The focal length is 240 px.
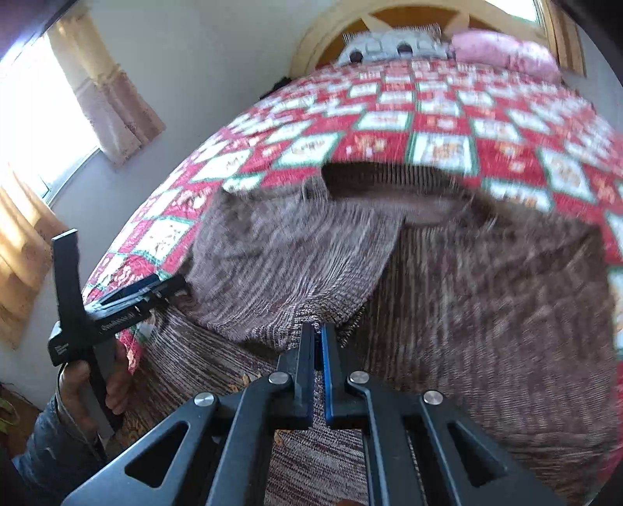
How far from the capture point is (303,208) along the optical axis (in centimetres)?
23.1

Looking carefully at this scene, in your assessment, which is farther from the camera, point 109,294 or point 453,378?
point 109,294

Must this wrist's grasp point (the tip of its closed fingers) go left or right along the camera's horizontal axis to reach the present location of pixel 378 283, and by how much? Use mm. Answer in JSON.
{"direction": "right", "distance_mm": 42}

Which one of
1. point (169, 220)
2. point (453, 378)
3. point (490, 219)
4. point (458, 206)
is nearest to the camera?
point (453, 378)

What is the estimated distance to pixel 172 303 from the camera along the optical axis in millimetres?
221

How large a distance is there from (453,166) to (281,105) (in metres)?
0.637

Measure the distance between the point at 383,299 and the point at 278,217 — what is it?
139mm

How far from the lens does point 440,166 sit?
0.730 feet

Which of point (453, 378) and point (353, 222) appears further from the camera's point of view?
point (353, 222)

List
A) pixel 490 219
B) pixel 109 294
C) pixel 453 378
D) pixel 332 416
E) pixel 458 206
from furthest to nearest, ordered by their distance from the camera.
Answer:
pixel 109 294 → pixel 458 206 → pixel 490 219 → pixel 453 378 → pixel 332 416

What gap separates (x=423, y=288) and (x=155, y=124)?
1.589 m

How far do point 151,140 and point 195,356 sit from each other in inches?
57.02

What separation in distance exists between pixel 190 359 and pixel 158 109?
62.88 inches

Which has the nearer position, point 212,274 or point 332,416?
point 332,416

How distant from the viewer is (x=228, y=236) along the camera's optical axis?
0.786 ft

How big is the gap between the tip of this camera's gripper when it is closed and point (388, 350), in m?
0.045

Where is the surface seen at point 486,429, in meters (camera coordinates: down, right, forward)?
(0.086, 0.092, 0.079)

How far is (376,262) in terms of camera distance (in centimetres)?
16.6

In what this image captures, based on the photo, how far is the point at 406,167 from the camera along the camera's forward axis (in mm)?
200

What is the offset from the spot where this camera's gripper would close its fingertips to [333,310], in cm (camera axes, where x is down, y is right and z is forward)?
(-1.1, 1.0, 1.2)

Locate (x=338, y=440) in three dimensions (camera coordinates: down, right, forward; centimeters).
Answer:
(9.8, 1.4, 11.0)

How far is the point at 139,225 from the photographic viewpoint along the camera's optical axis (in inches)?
16.57

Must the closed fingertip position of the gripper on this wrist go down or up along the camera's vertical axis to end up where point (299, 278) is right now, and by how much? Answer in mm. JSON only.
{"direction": "up", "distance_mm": 29}

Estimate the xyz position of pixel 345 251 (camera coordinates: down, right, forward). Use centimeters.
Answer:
(-1.2, 2.4, 18.0)

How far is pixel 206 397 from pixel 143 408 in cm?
18.6

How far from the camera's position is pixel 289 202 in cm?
24.8

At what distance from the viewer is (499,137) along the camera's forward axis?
22.3 centimetres
